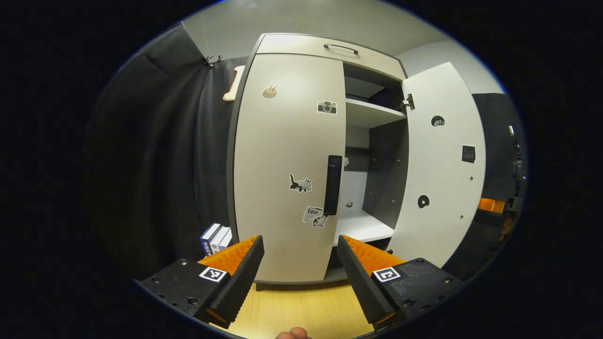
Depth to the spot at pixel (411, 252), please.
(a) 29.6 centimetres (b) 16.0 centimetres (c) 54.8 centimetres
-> a
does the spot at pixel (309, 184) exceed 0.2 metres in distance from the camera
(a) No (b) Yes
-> b
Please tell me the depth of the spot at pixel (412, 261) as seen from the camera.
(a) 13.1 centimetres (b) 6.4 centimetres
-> b
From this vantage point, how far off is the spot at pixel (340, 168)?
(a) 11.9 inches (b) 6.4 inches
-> a
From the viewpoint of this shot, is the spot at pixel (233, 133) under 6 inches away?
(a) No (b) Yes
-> a
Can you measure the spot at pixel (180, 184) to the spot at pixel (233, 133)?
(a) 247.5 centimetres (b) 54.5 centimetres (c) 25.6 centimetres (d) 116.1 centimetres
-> b
